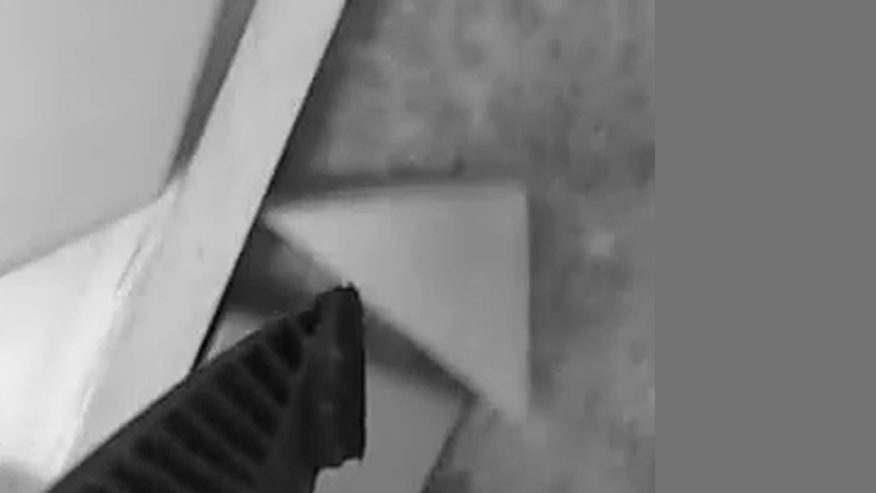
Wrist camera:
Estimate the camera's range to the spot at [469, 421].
About 16.3 cm
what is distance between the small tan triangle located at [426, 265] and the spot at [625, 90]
About 3.6 cm
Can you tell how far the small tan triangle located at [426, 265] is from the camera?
About 14.9 cm
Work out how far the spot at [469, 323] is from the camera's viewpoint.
About 15.2 cm
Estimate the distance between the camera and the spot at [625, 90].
About 14.6 cm
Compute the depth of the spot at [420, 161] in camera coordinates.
About 14.9 cm
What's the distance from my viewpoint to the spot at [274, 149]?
About 14.1 cm
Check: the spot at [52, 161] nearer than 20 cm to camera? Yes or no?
Yes
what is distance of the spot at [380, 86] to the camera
About 14.5 cm
